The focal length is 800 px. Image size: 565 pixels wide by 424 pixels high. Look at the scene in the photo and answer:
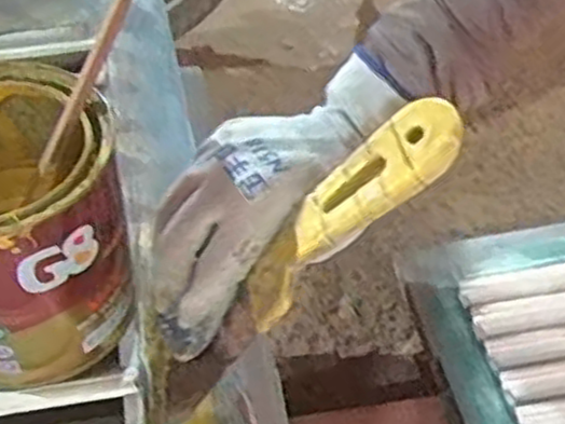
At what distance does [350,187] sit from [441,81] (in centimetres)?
7.0

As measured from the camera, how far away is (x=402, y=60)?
37.3cm

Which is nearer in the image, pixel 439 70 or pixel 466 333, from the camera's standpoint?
pixel 439 70

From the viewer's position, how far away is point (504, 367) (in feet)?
2.805

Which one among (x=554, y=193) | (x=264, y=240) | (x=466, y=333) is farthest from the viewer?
(x=554, y=193)

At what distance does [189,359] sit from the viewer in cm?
38.1

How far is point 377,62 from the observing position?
0.381 meters

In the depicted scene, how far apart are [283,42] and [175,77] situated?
0.875m

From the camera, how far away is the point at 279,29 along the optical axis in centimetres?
146.9

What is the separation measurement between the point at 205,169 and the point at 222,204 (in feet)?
0.072

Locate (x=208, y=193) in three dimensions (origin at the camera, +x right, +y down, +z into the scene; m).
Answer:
(-0.034, -0.009, 0.369)

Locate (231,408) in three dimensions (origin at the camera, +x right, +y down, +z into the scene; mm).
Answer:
(-25, 97, 394)

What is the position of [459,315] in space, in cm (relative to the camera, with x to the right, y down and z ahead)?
(19.5, 11.4, 89.6)

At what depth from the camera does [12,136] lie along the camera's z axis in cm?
40.9

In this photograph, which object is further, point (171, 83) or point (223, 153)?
point (171, 83)

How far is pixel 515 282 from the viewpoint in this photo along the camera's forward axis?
92.6cm

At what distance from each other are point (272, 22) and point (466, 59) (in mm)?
1154

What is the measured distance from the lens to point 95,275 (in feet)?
1.180

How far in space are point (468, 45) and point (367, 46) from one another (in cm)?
4.8

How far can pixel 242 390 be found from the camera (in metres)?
0.399

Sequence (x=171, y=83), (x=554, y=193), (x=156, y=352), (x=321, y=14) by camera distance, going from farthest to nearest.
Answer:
1. (x=321, y=14)
2. (x=554, y=193)
3. (x=171, y=83)
4. (x=156, y=352)

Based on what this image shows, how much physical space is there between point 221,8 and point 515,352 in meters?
0.832

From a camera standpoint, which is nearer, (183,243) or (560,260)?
(183,243)
